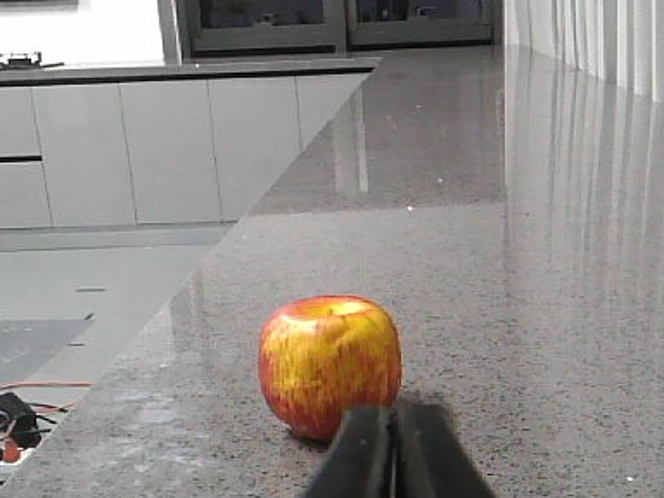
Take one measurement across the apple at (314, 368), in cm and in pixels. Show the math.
Physical size ~ 7.1 cm
Endpoints: (258, 368), (402, 368)
Apparent size = 402 - 258 = 144 px
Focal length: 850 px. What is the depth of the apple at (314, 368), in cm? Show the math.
Depth = focal length * physical size / apparent size = 850 * 7.1 / 144 = 41.9 cm
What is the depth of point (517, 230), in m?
0.814
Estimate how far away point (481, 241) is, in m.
0.787
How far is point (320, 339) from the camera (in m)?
0.406
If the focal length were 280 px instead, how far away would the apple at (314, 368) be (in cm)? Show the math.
Depth = focal length * physical size / apparent size = 280 * 7.1 / 144 = 13.8 cm
